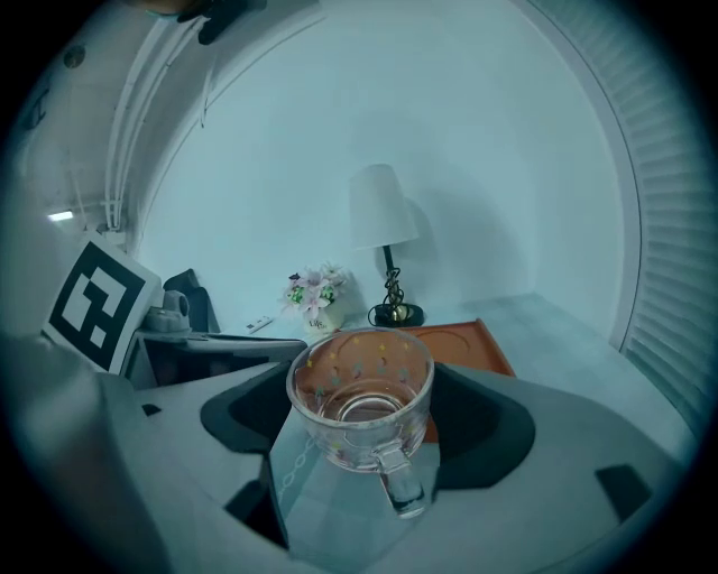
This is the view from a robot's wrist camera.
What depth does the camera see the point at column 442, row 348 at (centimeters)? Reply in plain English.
From the viewpoint of this photo, the point at column 442, row 348 is 19.7 cm away.
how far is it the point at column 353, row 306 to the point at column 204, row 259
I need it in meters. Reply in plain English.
The point at column 204, row 259 lies at a distance from the point at column 353, row 306 of about 0.953 m.
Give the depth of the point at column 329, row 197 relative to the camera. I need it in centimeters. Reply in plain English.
The distance from the camera to the point at column 329, row 197 is 48.2 cm.
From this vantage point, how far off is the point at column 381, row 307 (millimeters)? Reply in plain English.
The point at column 381, row 307 appears at a camera distance of 428 mm.
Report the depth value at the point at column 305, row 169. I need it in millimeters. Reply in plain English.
From the lens, the point at column 305, row 169 is about 479 mm away.
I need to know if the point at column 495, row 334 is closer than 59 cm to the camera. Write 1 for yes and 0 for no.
1
